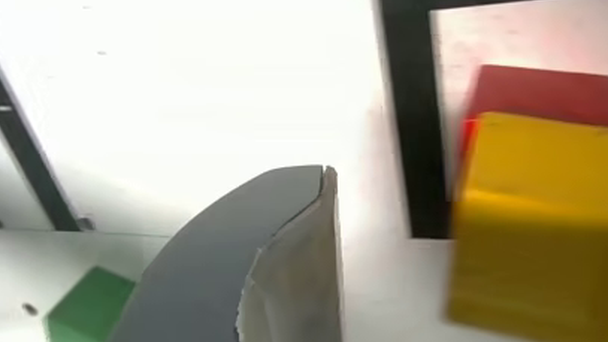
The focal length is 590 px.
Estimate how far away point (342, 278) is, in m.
0.259
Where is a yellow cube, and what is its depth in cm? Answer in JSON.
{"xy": [562, 199], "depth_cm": 11.7}
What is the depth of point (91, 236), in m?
0.296
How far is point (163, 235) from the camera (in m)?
0.279
